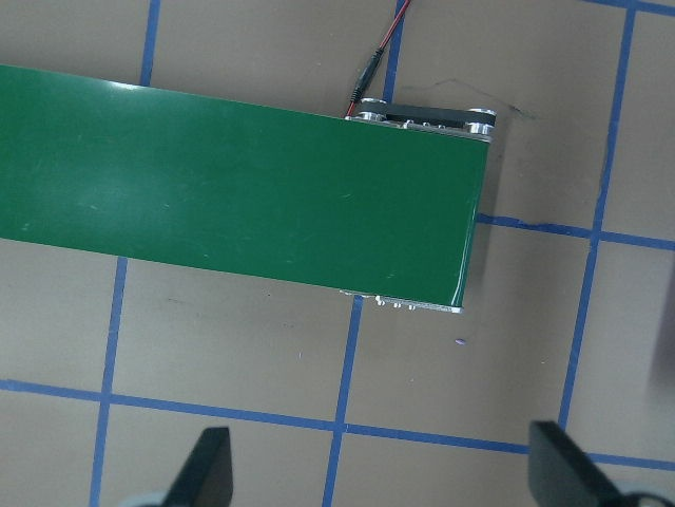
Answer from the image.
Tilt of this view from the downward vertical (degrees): 4 degrees
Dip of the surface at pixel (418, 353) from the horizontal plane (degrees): 0 degrees
